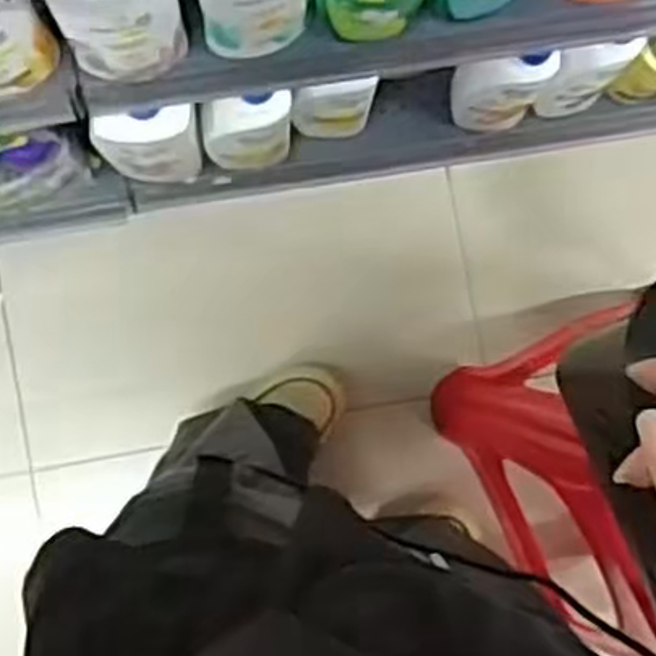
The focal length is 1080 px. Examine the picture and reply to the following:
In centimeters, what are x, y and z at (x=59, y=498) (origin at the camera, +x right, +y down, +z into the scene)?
(-34.2, 21.5, 139.1)

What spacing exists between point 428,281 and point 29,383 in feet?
1.743

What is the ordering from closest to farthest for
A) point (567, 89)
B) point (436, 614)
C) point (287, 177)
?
point (436, 614) < point (567, 89) < point (287, 177)

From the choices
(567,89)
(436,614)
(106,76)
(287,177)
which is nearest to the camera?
(436,614)

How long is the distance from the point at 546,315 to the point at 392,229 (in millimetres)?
233

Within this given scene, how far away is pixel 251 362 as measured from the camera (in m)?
1.477

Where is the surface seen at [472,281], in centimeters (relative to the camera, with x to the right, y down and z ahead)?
(18.9, -6.3, 142.0)

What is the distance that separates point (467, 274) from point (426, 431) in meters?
0.214

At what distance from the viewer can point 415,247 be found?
143.7cm

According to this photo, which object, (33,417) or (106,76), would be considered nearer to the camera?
(106,76)

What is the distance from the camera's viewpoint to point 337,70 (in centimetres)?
102.1

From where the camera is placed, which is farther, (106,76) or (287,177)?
(287,177)

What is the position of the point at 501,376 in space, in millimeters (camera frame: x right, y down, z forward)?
(198, 54, 1236)

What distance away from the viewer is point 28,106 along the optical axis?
3.091ft

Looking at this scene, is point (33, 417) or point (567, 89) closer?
point (567, 89)

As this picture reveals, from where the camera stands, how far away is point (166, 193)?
1275 millimetres

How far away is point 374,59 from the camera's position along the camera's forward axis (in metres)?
1.016

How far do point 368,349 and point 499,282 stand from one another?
7.78 inches

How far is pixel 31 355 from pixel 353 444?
1.430 feet

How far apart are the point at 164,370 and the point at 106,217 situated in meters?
0.253

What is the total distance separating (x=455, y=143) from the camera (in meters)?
1.265

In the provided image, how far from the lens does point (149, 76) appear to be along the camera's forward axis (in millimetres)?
945

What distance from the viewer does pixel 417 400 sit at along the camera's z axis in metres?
1.449
